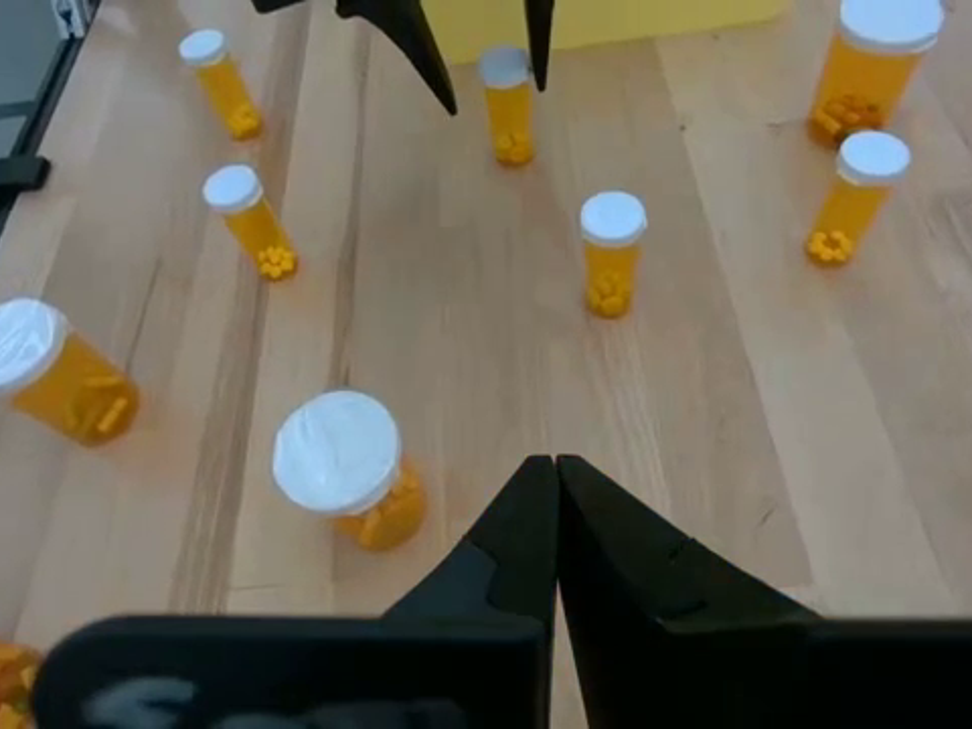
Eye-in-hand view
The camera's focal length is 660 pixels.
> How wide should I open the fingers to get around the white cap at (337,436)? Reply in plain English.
The physical width of the white cap at (337,436) comes out to 4.5 centimeters.
